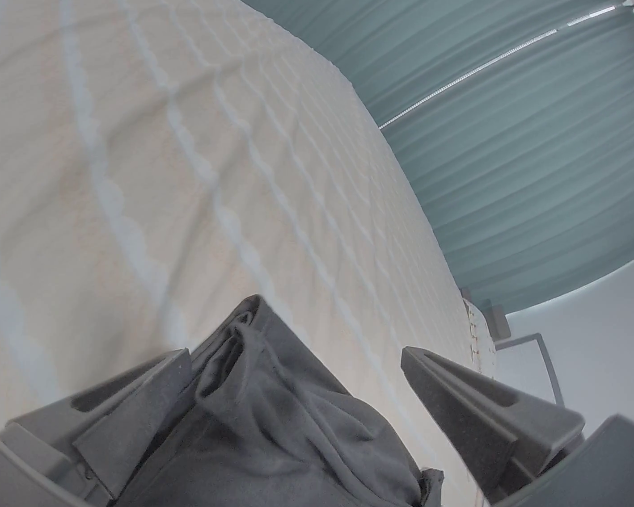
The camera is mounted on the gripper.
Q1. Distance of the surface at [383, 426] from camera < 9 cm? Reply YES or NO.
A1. NO.

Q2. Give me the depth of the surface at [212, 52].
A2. The depth is 22.2 cm.

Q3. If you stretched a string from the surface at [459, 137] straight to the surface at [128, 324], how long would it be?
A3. 168.5 cm or so.

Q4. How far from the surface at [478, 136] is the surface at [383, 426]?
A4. That's roughly 160.8 cm.

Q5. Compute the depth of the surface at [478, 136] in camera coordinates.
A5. The depth is 118.3 cm.

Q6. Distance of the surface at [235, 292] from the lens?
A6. 15.8 cm or so.

